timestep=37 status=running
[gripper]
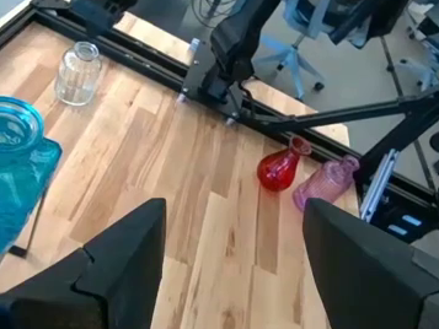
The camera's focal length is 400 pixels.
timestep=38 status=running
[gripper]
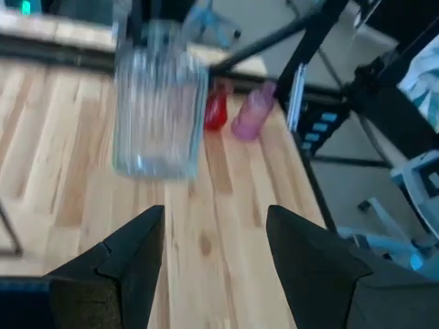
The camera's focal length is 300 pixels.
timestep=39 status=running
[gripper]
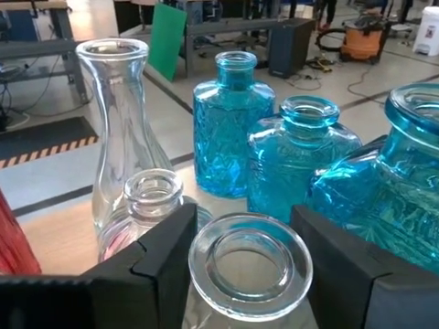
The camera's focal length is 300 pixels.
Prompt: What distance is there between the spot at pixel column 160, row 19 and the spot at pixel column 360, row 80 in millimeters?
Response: Roughly 2450mm in a straight line.

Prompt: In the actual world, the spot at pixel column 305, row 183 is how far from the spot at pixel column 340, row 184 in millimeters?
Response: Best guess: 40mm.

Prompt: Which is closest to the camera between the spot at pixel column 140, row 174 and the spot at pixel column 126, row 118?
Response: The spot at pixel column 140, row 174 sits closer.

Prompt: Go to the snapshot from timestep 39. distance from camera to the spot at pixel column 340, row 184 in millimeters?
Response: Roughly 121mm.

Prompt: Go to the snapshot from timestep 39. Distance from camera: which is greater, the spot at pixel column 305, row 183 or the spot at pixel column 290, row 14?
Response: The spot at pixel column 290, row 14 is the more distant one.

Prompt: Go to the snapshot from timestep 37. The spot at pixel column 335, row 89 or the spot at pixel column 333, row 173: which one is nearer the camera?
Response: The spot at pixel column 333, row 173 is in front.

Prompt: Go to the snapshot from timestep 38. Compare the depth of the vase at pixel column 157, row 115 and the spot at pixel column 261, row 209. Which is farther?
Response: The more distant is the spot at pixel column 261, row 209.

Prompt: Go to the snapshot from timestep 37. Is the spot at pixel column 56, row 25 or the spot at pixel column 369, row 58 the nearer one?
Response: the spot at pixel column 56, row 25

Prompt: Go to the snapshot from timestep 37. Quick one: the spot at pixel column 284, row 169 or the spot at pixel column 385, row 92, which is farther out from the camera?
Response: Probably the spot at pixel column 385, row 92.

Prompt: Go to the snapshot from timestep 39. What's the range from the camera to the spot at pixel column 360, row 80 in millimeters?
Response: Maybe 3541mm.

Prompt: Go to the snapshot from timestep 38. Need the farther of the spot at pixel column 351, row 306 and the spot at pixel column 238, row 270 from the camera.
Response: That's the spot at pixel column 238, row 270.

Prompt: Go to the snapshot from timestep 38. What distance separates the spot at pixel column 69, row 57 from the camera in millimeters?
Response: It's 635mm away.

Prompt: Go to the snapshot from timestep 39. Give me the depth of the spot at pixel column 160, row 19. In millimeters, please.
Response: 3330mm or so.

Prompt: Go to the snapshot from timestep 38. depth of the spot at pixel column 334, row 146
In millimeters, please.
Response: 2158mm.

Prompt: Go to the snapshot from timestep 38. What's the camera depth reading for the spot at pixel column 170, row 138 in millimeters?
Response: Estimated at 182mm.

